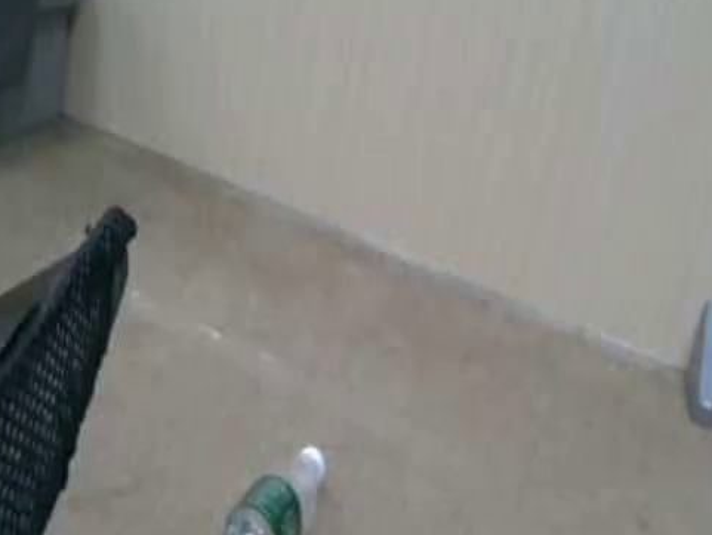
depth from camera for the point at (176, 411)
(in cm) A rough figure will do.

About 81 cm from the camera.

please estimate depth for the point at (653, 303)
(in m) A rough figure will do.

Around 1.19 m.

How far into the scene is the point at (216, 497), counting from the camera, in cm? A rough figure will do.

The point at (216, 497) sits about 72 cm away.

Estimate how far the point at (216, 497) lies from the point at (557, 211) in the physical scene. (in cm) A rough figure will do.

About 71 cm, straight-line.

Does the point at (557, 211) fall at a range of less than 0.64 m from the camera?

no

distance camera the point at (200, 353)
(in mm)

About 906 mm.

